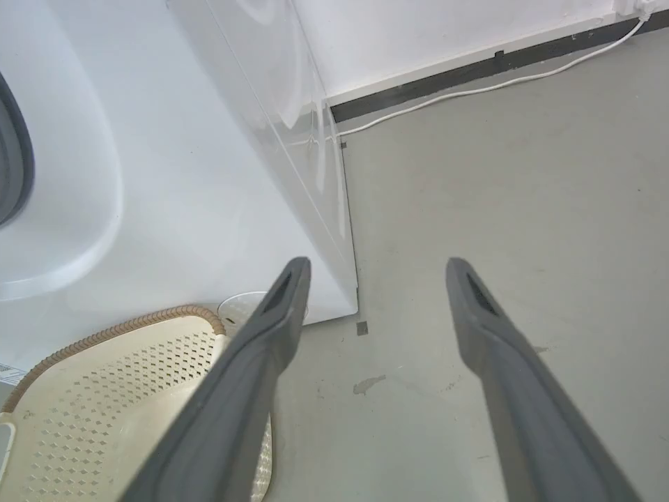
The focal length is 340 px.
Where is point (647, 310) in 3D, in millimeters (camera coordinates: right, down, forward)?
(389, 75, 381)

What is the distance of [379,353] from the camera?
0.468m

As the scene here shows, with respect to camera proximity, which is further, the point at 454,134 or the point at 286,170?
the point at 454,134

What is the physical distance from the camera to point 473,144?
638 mm

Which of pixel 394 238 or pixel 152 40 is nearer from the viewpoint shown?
pixel 152 40

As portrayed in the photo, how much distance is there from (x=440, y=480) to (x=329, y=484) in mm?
129

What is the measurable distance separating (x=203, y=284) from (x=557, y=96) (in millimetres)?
728

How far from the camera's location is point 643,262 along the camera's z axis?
0.414 m

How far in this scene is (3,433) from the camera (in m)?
0.406

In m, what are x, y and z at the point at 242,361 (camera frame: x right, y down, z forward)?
(-0.019, 0.023, 0.074)

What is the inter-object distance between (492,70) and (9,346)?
0.977 m

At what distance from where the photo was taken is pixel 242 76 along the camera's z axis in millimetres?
268

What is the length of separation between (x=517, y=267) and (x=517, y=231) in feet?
0.217

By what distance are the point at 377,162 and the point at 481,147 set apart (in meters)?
0.206

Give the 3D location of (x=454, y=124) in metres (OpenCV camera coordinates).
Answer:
(0.248, -0.265, 0.688)

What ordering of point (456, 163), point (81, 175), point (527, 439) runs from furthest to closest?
point (456, 163), point (81, 175), point (527, 439)

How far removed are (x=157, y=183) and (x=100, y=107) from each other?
65 mm

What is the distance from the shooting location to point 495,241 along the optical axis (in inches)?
19.96

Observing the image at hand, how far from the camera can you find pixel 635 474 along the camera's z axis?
0.303 m

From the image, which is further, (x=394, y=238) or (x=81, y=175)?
(x=394, y=238)

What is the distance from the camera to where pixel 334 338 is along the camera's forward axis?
1.648 feet

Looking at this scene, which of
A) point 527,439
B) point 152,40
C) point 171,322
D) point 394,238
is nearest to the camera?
point 527,439

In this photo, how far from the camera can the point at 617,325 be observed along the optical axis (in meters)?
0.386
